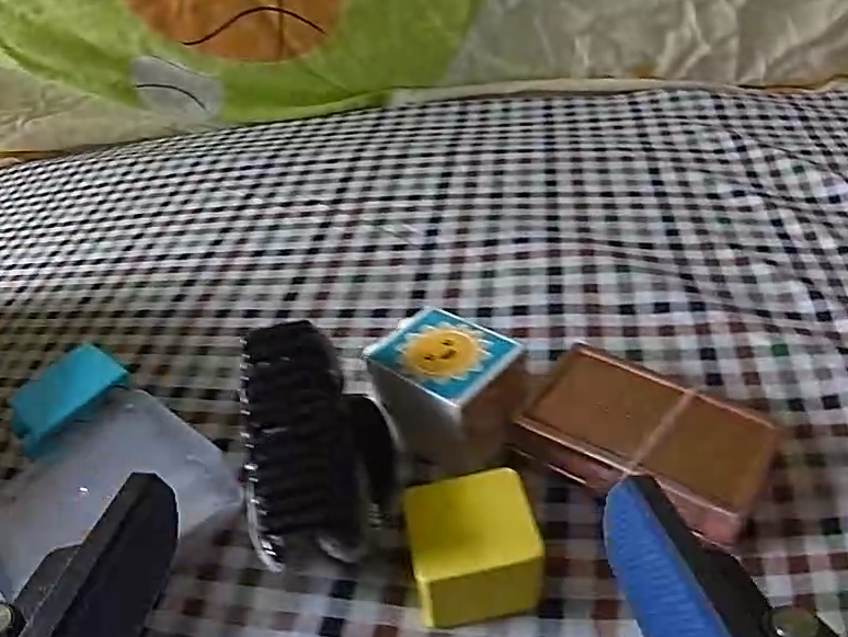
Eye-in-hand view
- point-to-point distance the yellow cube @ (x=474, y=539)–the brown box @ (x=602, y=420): 6 cm
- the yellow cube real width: 3 cm
